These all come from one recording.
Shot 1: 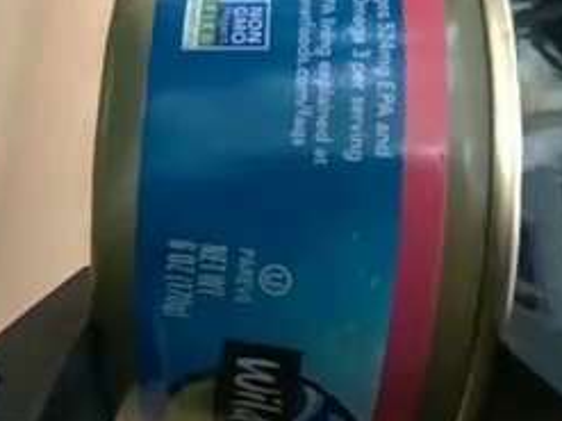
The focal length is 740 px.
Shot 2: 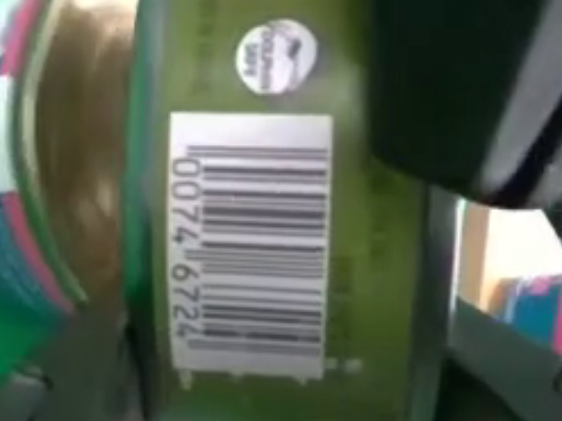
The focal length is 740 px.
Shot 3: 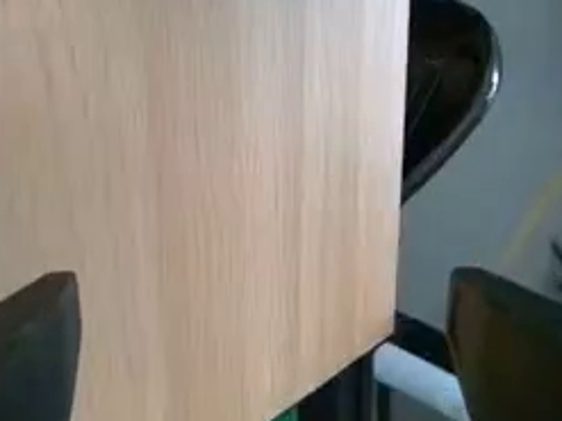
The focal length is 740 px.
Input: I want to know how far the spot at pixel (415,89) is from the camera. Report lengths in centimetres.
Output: About 24.6 centimeters
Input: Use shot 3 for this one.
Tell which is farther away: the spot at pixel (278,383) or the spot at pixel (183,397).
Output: The spot at pixel (278,383)
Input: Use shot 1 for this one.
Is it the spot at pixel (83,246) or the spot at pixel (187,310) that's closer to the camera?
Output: The spot at pixel (187,310)
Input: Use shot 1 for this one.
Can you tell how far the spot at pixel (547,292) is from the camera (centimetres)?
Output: About 276.3 centimeters
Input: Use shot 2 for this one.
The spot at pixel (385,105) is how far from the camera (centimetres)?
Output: About 7.4 centimeters
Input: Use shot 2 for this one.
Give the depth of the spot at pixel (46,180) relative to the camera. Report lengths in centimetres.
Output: About 10.9 centimeters
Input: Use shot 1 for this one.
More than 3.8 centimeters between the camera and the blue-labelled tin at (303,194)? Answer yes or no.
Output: Yes
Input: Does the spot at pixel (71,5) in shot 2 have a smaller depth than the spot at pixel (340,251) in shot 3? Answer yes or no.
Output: Yes
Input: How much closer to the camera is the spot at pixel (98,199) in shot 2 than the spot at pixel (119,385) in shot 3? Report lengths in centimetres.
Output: 3.7 centimeters
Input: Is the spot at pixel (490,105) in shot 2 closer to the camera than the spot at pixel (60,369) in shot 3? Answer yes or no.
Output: Yes
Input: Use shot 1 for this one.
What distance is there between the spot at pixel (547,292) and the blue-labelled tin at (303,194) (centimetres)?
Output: About 284.9 centimeters
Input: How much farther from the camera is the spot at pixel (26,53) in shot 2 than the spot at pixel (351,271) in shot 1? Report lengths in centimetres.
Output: 2.3 centimeters
